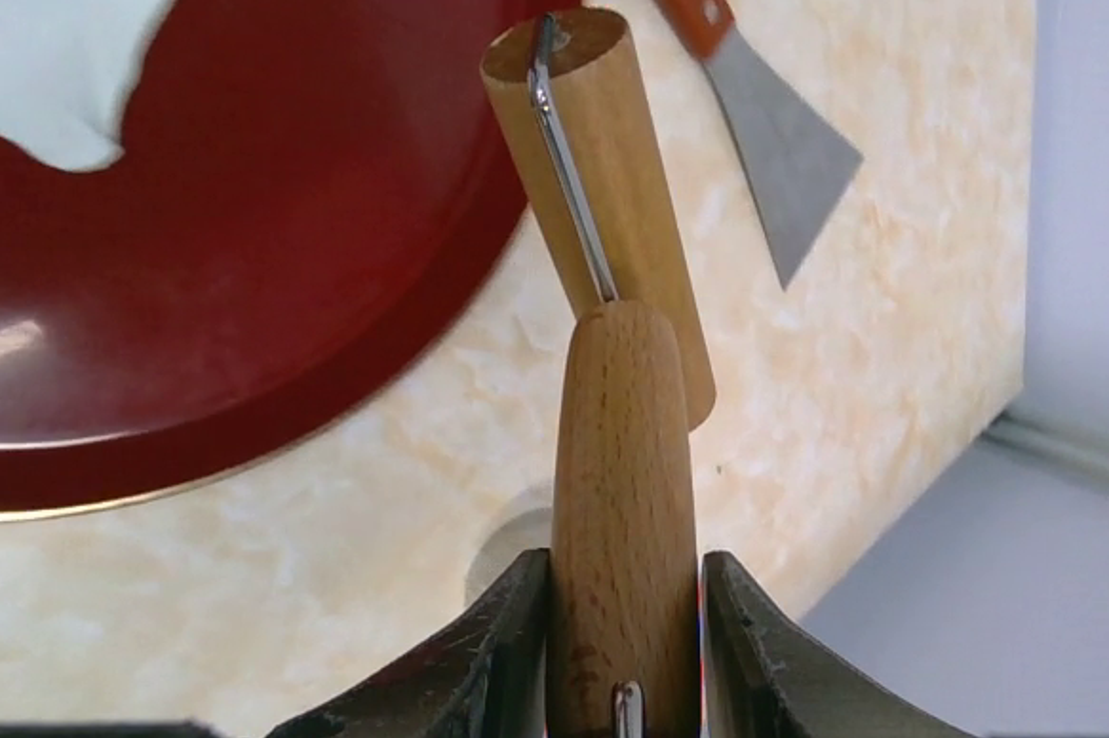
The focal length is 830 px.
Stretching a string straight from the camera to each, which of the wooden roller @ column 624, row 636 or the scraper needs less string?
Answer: the wooden roller
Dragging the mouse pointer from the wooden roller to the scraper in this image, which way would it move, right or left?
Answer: right
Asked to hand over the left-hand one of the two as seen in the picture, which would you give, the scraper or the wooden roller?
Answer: the wooden roller
